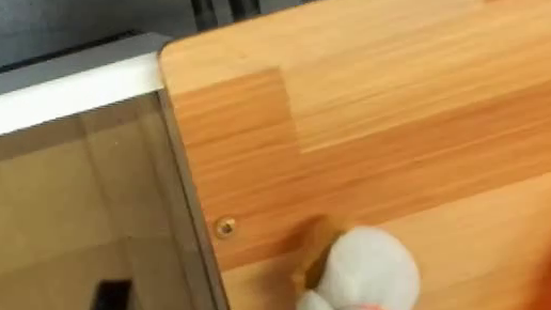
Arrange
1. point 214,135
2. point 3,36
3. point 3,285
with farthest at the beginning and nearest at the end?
point 3,36 > point 3,285 > point 214,135

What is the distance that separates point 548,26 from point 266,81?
95 mm

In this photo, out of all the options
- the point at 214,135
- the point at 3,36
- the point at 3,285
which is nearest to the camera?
the point at 214,135

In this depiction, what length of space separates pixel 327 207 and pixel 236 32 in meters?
0.065

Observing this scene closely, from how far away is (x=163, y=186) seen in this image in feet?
1.137

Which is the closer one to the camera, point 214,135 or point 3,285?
point 214,135

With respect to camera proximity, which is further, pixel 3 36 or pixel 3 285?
pixel 3 36

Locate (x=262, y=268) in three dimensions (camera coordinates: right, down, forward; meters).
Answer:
(-0.005, 0.039, 0.263)

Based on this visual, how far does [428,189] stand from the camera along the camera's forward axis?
270mm

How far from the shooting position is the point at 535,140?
0.274 m

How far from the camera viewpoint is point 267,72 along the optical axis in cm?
25.4

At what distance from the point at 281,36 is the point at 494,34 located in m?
0.071

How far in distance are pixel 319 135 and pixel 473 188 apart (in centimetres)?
5.8

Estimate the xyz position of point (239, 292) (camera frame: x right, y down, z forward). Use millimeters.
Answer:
(-12, 47, 263)

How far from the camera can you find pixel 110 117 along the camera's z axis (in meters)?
0.331

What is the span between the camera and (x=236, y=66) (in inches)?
9.93

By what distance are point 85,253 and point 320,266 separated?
0.144 meters

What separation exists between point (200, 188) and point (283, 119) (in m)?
0.035

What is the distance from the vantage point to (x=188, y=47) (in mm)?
249

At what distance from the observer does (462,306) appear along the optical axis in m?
0.279

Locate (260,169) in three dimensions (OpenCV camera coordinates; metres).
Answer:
(-0.005, 0.005, 0.258)

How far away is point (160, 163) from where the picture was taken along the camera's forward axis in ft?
1.122
